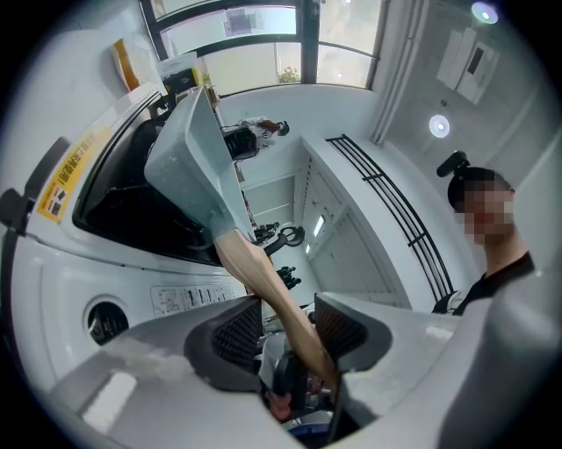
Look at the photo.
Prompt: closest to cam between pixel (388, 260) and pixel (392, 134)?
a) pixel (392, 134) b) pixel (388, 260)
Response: b

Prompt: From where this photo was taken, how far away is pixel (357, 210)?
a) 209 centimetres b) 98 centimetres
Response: a

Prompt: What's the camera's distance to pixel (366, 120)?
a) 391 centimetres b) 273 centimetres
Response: b

